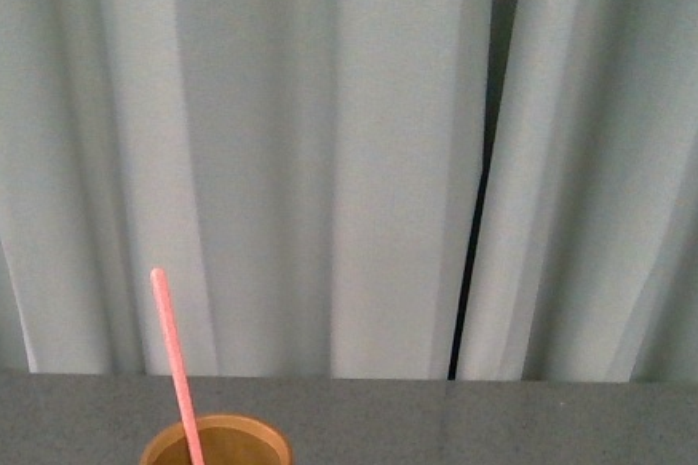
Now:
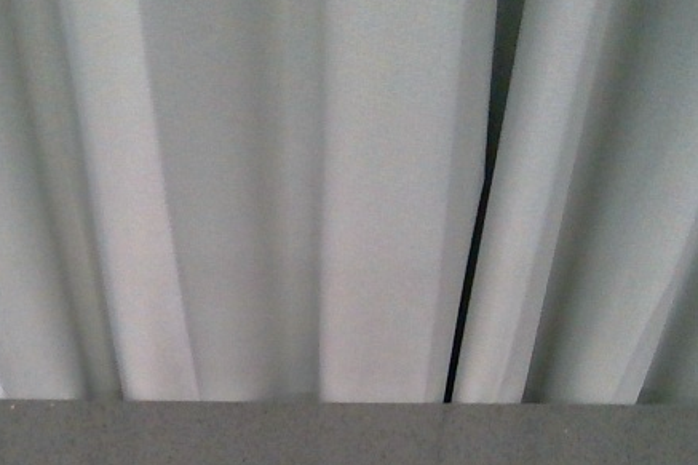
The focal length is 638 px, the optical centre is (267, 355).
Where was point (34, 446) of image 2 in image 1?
[65, 412]
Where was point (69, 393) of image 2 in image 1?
[97, 368]
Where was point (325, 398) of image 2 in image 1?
[335, 372]
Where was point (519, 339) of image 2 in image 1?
[517, 317]
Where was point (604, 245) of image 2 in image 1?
[595, 229]
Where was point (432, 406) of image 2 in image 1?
[435, 383]
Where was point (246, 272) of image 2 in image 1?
[264, 252]
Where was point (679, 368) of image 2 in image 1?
[670, 350]
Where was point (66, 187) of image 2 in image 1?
[101, 174]
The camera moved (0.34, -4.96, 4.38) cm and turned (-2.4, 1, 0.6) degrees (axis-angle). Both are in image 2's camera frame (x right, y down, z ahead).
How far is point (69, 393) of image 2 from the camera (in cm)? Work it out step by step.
In image 1: (97, 368)
Lens distortion: small
Corrected for the turn = (97, 368) rotated by (2.4, -1, -0.6) degrees = (85, 343)
Parallax in y = 343 - 393 = -50 px
Pixels from centre = 343 - 355 = -12 px
Depth = (focal length * move down - pixels from centre * move ahead) / parallax = (638 * (-4.96) - (-12) * 4.38) / (-50) = (-3164.48 - (-52.56)) / (-50) = -3111.92 / (-50) = 62.2 cm
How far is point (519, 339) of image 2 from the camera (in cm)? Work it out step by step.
In image 1: (517, 317)
Lens distortion: small
Corrected for the turn = (517, 317) rotated by (2.4, -1, -0.6) degrees = (505, 288)
Parallax in y = 288 - 339 = -51 px
Pixels from centre = 288 - 355 = -67 px
Depth = (focal length * move down - pixels from centre * move ahead) / parallax = (638 * (-4.96) - (-67) * 4.38) / (-51) = (-3164.48 - (-293.46)) / (-51) = -2871.02 / (-51) = 56.3 cm
